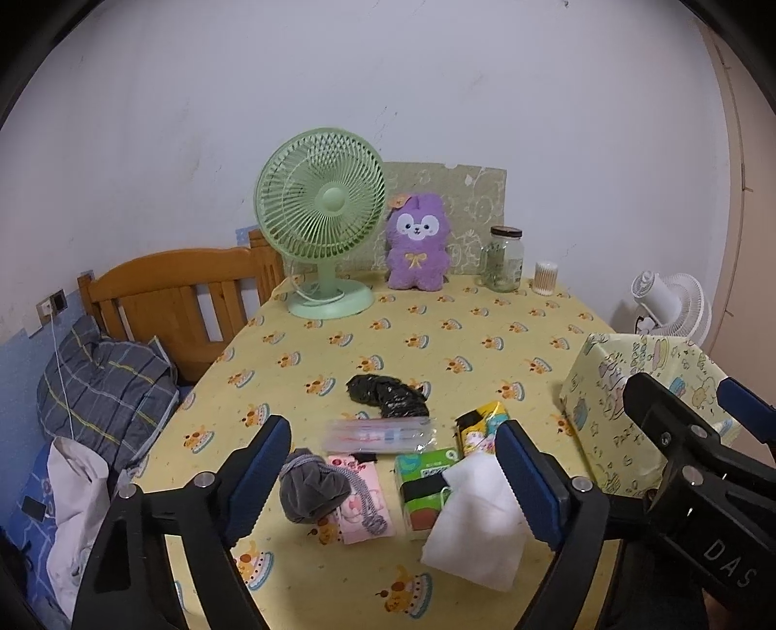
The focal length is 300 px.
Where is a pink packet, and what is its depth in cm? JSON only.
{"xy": [351, 515], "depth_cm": 20.1}
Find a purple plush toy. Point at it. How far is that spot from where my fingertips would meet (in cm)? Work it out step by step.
Where the fingertips would meet: pixel (390, 416), depth ≈ 13.1 cm
Purple plush toy: pixel (418, 228), depth ≈ 59.6 cm
Ahead = object depth − fingertip depth = 59.6 − 13.1 = 46.5 cm
Right of the fingertips ≈ 5.8 cm
Down from the fingertips ≈ -26.6 cm
Distance = √(ahead² + right² + down²) = √(46.5² + 5.8² + (-26.6)²) = 53.9 cm
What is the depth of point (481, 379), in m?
0.364
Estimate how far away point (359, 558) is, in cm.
17.5
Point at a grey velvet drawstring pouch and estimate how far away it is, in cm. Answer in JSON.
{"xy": [314, 488], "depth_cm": 19.6}
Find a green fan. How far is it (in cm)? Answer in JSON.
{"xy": [319, 200], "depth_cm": 38.2}
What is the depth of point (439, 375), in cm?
37.4
